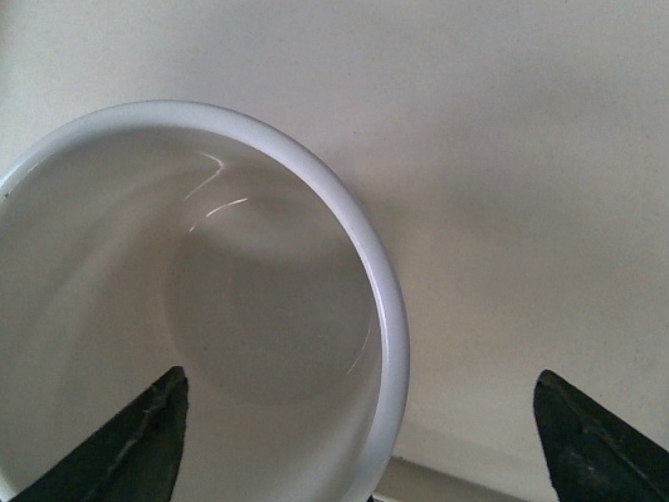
the surface at column 411, row 291 camera range ... 171 mm
depth at the surface at column 228, row 315 ... 178 mm
distance camera to the surface at column 79, row 327 ... 131 mm
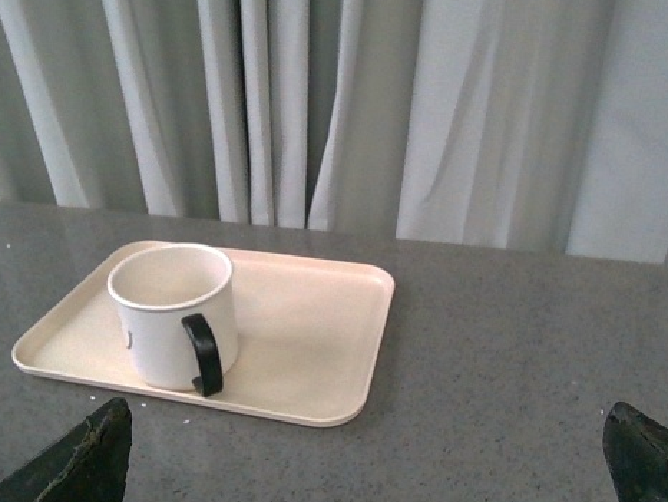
the surface at column 214, row 469 camera range ... 376 mm
depth at the surface at column 587, row 142 ... 584 mm
distance camera to the surface at column 346, row 300 ... 560 mm
